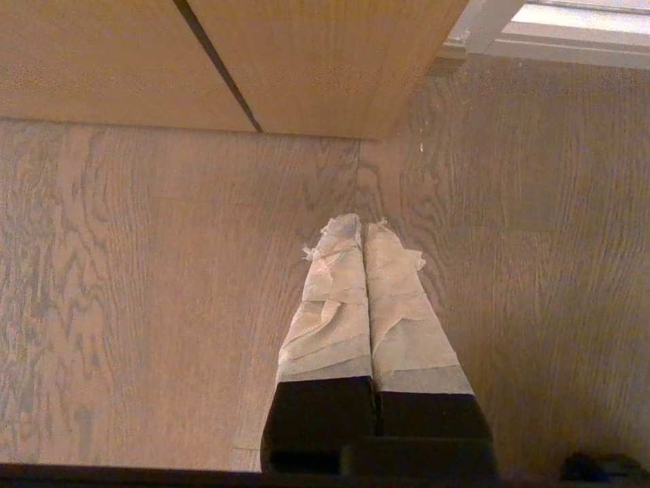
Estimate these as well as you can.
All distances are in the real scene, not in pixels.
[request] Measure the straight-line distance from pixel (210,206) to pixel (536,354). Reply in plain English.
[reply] Close to 47.1 centimetres.
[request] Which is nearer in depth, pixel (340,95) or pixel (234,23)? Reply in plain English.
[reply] That's pixel (234,23).
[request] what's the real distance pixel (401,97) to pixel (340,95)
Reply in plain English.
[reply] approx 5.4 centimetres
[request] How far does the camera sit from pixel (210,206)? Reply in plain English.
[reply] Around 57.4 centimetres.
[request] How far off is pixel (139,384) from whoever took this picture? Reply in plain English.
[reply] That's 58.0 centimetres.
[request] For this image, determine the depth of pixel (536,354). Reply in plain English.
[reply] 58.4 centimetres, roughly.
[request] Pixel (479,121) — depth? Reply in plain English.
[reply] It's 57.6 centimetres away.
